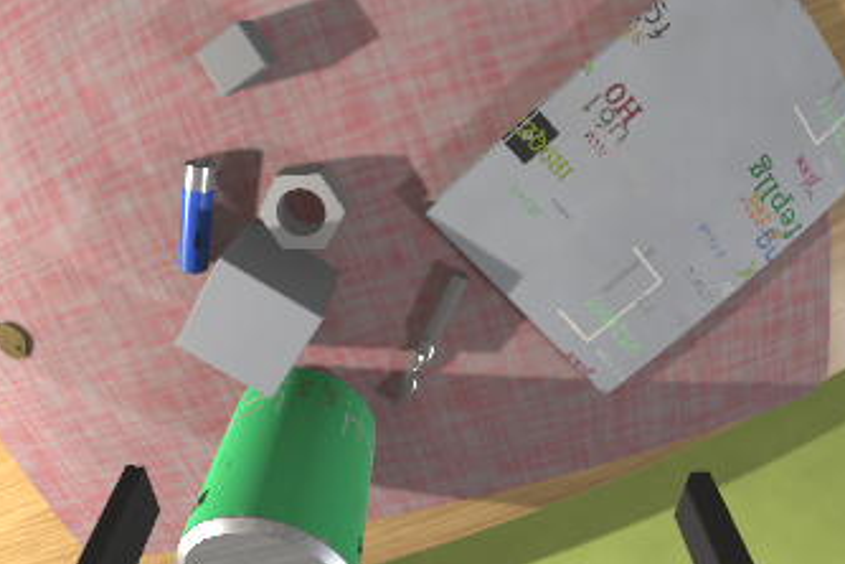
Prompt: Give the up/down error between the gripper's forward axis and the cube seen at (237, 57), measured in the wrist camera view. Roughly is fine. Tell me briefly.
Response: 7 centimetres up.

Prompt: What's the left/right, up/down, in/out move that gets the jaws onto the book seen at (666, 166)? Roughly is fine. Tell me briefly.
Response: Estimate: 10 centimetres to the right, 2 centimetres up and 16 centimetres forward.

Prompt: Follow the gripper's pointing line: does it get within 4 centimetres of the drill bit seen at (432, 334)?
Response: No

Prompt: The battery seen at (196, 214) sits on which side of the fingers, left or right? Tell me briefly.
Response: Left for the battery seen at (196, 214).

Prompt: Lining up with the spot at pixel (267, 16) — what's the left/right and up/down move for the gripper? Roughly is fine. Tell me briefly.
Response: Go 6 centimetres to the left and 8 centimetres up.

Prompt: In this picture, how far from the camera is the key seen at (3, 334)? Roughly is fine. Tell me briefly.
Response: It's roughly 29 centimetres from the lens.

Prompt: Relative to the TCP, is the nut seen at (288, 222) off to the right?
Response: No

Prompt: In the image from the wrist camera, what shift lines the gripper up on the can seen at (285, 509)? Roughly is fine. Tell me briefly.
Response: Roughly 5 centimetres to the left and 8 centimetres down.

